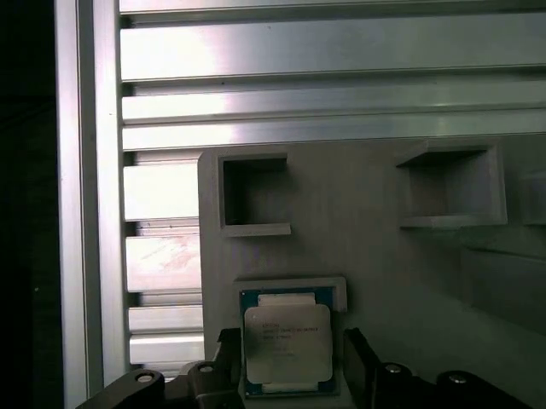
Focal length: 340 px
closer one (the cpu @ (288, 345), pixel (29, 216)) - the cpu @ (288, 345)
pixel (275, 36) depth value - 19.3 centimeters
pixel (388, 379) z-depth - 10.7 centimeters
camera depth of pixel (471, 272) - 17.8 centimeters
pixel (37, 72) camera range - 102.8 centimeters
distance camera to pixel (409, 272) - 18.3 centimeters
